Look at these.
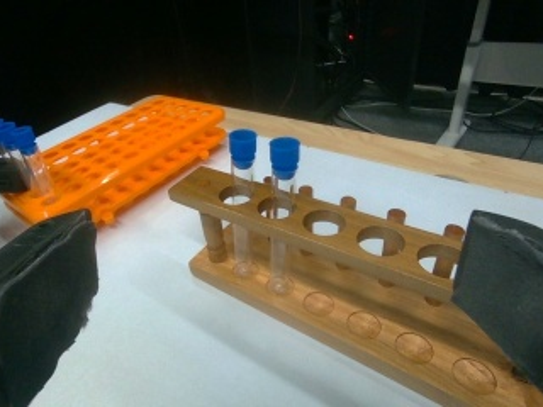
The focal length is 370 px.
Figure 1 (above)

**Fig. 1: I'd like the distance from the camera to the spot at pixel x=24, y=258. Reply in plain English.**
Measured from the camera, the spot at pixel x=24, y=258 is 6.2 cm away.

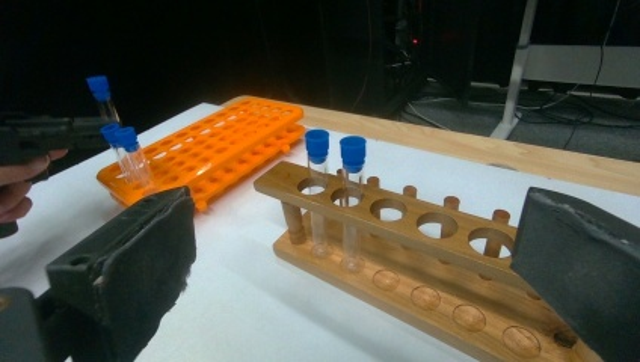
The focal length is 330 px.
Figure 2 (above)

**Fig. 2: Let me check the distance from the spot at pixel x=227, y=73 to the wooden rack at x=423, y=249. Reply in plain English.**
The segment joining the spot at pixel x=227, y=73 and the wooden rack at x=423, y=249 has a length of 152.8 cm.

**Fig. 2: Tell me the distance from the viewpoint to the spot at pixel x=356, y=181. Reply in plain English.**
The spot at pixel x=356, y=181 lies at roughly 21.2 cm from the camera.

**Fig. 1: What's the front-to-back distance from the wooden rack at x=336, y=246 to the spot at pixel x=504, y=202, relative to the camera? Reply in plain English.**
Relative to the camera, the spot at pixel x=504, y=202 is deeper than the wooden rack at x=336, y=246 by 15.2 cm.

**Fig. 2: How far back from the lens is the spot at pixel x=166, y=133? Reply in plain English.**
Along the camera's viewing axis, the spot at pixel x=166, y=133 is 56.4 cm out.

